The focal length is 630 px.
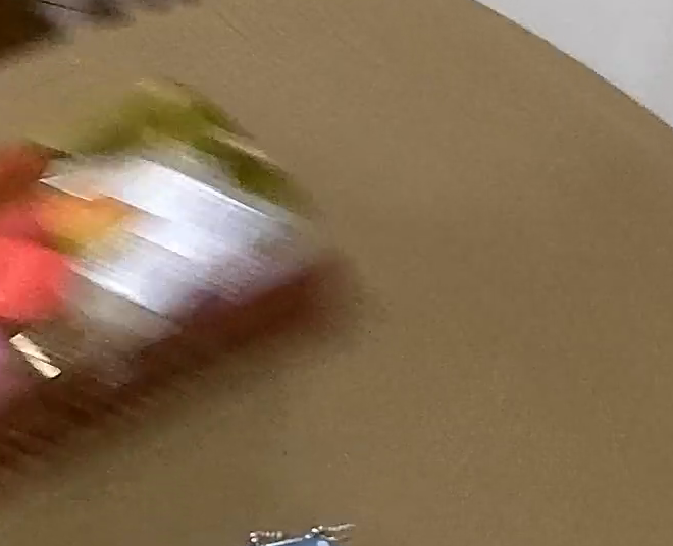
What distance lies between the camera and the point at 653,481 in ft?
0.716

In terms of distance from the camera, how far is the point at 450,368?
10.15 inches

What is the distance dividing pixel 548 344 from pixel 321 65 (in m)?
0.290

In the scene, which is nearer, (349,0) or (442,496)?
(442,496)

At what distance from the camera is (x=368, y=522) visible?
0.208m

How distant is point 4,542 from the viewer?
0.199 m

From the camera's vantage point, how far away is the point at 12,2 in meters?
0.839

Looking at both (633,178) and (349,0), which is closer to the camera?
(633,178)

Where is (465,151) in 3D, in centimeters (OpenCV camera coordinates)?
(7.9, -7.7, 37.8)

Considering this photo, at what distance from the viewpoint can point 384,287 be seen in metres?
0.292

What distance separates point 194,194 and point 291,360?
91mm

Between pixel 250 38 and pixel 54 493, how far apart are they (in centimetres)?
41.0

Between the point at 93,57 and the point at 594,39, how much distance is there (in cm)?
41.6

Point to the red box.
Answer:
[59, 318]

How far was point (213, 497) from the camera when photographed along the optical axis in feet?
0.705

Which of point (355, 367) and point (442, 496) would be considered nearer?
point (442, 496)

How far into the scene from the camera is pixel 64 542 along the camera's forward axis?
0.657 feet

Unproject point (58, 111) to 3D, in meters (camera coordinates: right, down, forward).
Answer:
(-0.204, -0.130, 0.433)
